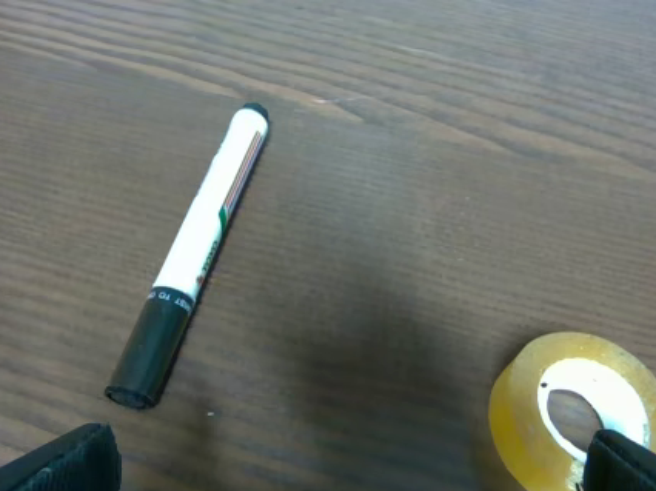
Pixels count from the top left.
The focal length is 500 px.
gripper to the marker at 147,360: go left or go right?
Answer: left
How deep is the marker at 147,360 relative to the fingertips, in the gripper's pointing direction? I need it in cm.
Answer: 6.1 centimetres
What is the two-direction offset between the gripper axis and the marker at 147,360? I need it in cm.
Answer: 6.3 centimetres to the left; 2.2 centimetres down
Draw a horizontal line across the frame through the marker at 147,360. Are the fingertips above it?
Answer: no
